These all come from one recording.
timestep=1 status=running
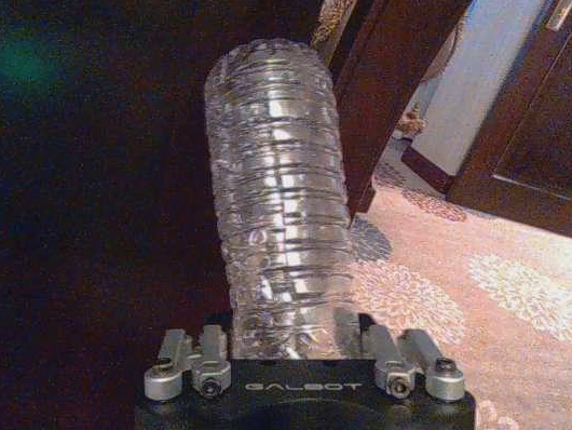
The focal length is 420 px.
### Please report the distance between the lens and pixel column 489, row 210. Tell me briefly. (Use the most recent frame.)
The depth is 6.5 feet.

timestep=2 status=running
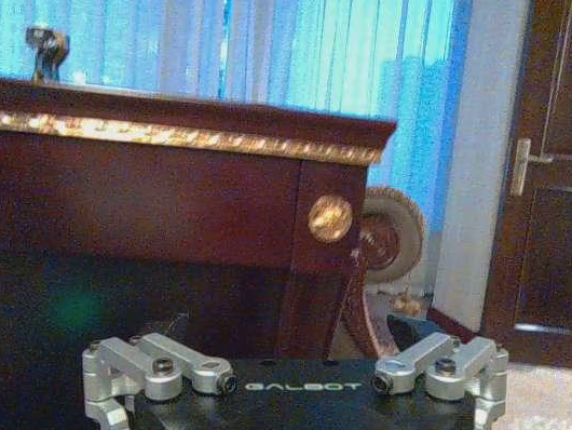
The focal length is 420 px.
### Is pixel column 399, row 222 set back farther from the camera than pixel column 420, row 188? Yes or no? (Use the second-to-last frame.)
No

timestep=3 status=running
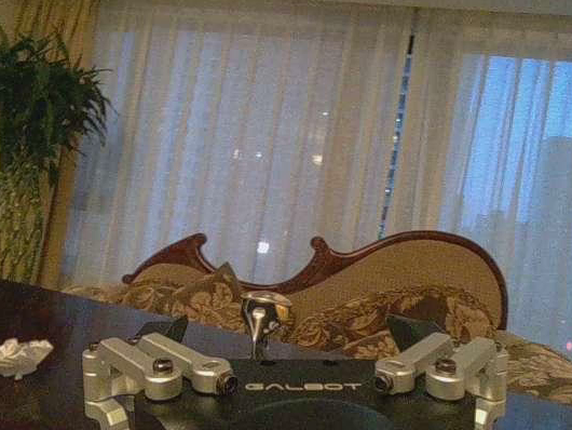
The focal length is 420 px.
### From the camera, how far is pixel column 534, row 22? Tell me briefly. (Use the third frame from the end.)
It's 5.6 feet away.

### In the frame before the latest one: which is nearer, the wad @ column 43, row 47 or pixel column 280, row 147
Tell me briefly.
Looks like pixel column 280, row 147.

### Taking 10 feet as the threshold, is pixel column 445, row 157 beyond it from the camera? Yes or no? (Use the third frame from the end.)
No

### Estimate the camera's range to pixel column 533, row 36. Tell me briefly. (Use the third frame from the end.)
It's about 5.5 feet away.

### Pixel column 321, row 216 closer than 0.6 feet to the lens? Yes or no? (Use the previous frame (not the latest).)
No

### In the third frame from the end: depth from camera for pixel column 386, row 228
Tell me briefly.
Depth: 4.8 feet.

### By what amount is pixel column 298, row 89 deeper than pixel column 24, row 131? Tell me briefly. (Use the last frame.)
2.1 feet.

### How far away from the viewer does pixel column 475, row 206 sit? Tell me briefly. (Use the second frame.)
Estimated at 7.0 feet.

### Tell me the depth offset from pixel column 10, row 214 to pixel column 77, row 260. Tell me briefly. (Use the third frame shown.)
Pixel column 77, row 260 is 2.6 feet farther back.

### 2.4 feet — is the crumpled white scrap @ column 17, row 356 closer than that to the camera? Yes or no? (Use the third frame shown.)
Yes

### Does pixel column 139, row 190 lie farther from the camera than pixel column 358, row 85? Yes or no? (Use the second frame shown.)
No

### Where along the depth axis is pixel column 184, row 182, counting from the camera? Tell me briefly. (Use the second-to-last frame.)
It's about 1.3 feet away.

